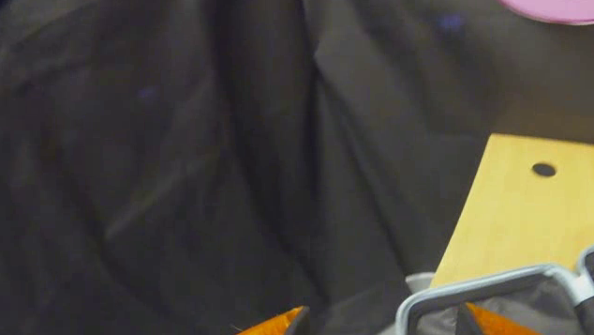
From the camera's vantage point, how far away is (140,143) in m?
0.44

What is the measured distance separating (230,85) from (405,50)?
0.40 m

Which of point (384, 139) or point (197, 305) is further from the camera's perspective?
point (384, 139)

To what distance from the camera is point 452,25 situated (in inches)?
19.70

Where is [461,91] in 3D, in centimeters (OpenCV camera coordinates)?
(36.5, -20.9, 59.5)

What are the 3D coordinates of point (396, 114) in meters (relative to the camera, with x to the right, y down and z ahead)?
(0.248, -0.156, 0.723)

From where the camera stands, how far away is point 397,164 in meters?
0.81

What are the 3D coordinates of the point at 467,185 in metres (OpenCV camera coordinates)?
(0.476, 0.053, 0.745)

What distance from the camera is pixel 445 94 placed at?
2.052 feet

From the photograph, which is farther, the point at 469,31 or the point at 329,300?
the point at 329,300

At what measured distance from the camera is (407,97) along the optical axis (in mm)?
683

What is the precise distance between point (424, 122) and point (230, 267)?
604mm

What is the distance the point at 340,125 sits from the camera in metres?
0.79

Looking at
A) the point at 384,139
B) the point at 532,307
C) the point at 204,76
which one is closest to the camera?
the point at 532,307

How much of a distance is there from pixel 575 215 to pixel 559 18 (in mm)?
429

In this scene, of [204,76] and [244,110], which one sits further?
[244,110]

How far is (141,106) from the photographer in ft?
1.42

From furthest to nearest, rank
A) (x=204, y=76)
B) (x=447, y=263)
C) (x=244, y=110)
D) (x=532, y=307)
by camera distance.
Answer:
(x=244, y=110) > (x=204, y=76) > (x=447, y=263) > (x=532, y=307)

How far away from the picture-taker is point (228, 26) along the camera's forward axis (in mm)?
515

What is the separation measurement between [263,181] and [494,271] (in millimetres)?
486

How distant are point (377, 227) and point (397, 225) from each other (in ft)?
0.30

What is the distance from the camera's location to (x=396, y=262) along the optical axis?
0.94 m

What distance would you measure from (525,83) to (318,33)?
1.628 feet
